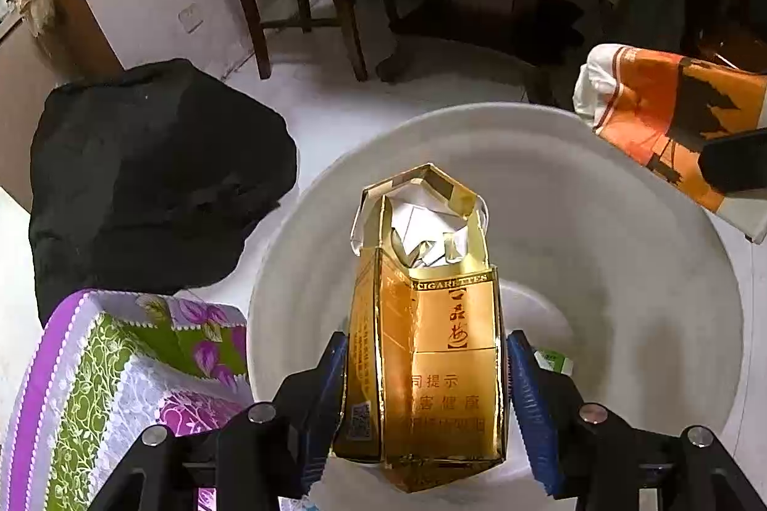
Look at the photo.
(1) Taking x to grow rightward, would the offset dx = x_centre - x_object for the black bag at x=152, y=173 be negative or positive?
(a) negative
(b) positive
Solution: b
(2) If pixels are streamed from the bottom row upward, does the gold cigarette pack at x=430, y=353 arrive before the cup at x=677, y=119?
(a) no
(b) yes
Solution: b
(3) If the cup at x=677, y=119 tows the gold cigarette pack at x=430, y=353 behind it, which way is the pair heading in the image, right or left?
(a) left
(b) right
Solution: b
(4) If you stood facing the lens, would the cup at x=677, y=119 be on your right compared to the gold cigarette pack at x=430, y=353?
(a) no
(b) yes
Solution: a
